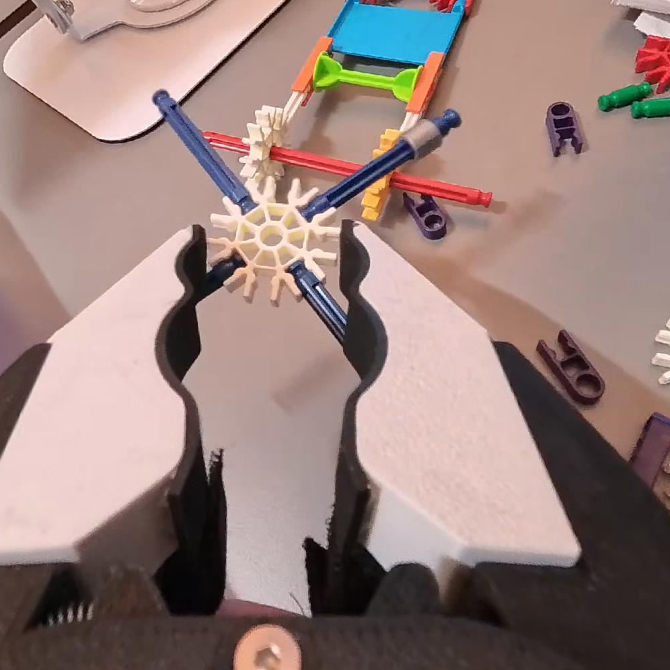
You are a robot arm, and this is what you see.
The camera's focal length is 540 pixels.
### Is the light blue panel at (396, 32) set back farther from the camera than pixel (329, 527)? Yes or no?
Yes

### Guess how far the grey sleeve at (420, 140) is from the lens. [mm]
152

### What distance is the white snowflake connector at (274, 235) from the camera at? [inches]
5.9

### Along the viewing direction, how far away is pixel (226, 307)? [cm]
22.3

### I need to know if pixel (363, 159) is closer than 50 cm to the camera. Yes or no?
Yes

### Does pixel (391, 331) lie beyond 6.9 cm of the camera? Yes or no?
Yes

